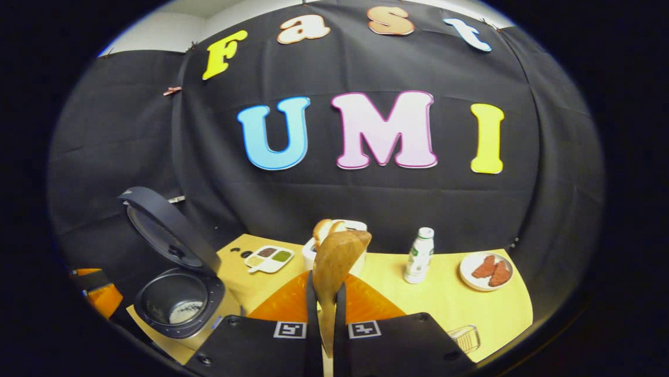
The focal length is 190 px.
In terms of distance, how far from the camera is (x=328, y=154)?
2.254ft

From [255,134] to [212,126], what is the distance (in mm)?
259

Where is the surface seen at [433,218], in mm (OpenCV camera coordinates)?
(395, 135, 670)

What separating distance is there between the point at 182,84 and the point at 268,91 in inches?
24.09

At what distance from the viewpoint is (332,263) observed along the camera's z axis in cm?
10.5

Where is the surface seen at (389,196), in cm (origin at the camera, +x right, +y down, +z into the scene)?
(20.6, 3.5, 68.7)

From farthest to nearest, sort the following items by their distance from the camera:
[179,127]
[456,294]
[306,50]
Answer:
1. [179,127]
2. [306,50]
3. [456,294]

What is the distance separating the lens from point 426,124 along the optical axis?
0.592 m

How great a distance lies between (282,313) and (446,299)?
525mm

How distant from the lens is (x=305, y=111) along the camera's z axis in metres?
0.652

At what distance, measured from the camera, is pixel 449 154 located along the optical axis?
1.972ft

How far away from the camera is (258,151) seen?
27.96 inches

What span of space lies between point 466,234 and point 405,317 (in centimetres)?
81.8

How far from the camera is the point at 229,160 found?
73.7cm

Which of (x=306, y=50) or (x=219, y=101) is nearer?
(x=306, y=50)

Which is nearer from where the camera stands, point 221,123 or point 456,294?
point 456,294

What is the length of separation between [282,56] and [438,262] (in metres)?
1.104

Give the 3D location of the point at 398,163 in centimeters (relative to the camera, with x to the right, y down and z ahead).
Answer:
(23.3, -10.3, 64.9)

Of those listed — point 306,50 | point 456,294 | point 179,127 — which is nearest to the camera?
point 456,294

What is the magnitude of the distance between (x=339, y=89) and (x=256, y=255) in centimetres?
76.0

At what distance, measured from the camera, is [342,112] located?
634mm

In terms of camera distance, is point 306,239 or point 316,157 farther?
point 306,239

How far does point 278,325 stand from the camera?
6.2 centimetres
